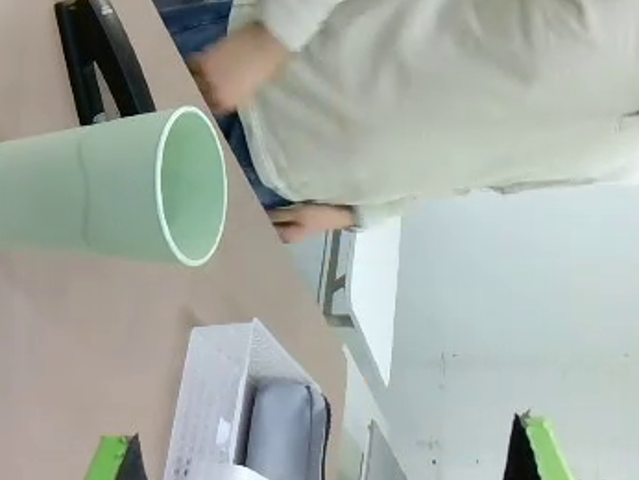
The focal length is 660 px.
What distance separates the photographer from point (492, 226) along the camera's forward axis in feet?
11.027

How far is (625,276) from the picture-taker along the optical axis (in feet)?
11.051

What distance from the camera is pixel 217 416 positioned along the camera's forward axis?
2.106ft

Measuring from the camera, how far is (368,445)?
2170mm

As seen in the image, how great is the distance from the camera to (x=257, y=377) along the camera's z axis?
85.2 centimetres

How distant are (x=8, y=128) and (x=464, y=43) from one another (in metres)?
0.584

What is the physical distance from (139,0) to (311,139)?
1.216 feet

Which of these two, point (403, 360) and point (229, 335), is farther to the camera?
point (403, 360)

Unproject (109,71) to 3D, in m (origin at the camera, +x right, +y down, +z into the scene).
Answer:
(-0.161, -0.132, 0.487)

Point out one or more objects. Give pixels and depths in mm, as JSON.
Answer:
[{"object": "cup", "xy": [91, 189], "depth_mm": 331}]

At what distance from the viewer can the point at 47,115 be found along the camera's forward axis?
47.0 cm

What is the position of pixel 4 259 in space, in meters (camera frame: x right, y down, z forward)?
(-0.216, 0.012, 0.424)

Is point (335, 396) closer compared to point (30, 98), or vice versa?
point (30, 98)

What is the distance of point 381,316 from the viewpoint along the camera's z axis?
1.842m

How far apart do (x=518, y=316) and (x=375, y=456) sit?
190.2cm

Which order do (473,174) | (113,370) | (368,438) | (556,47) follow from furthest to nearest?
(368,438) > (473,174) > (556,47) > (113,370)

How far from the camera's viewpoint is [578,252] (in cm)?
333.4

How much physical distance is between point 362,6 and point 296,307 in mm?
481
